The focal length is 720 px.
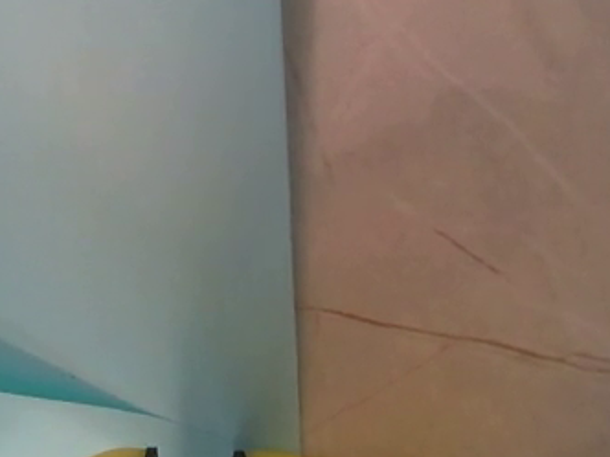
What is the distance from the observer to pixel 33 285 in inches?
3.80

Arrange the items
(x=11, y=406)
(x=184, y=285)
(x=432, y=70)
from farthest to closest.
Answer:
(x=11, y=406), (x=184, y=285), (x=432, y=70)

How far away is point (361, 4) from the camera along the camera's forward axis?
65 mm

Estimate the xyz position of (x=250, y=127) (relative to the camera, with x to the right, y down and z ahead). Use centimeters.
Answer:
(-0.6, -1.0, 7.4)

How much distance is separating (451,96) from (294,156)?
16 millimetres

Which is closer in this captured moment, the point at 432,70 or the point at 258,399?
the point at 432,70

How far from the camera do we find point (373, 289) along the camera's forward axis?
0.08 m

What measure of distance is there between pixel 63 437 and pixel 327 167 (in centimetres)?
6.4

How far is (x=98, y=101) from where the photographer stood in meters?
0.08

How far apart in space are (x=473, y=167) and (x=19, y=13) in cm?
5.3

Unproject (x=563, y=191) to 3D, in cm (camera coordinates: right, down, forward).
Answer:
(2.2, -0.3, 6.5)

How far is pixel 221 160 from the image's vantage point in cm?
7.7

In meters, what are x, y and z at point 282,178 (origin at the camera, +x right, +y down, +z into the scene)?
(-0.002, -0.005, 0.075)

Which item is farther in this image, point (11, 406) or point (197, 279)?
point (11, 406)

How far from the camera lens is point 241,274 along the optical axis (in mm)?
82

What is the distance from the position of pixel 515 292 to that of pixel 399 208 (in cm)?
1.3

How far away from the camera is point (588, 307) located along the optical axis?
6.8 cm

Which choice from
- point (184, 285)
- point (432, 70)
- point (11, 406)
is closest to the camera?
point (432, 70)

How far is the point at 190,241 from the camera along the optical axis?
0.272 ft

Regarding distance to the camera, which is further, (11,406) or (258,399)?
(11,406)

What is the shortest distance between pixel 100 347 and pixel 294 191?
0.04 metres

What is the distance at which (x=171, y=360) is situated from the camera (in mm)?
91

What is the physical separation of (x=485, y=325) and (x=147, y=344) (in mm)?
42
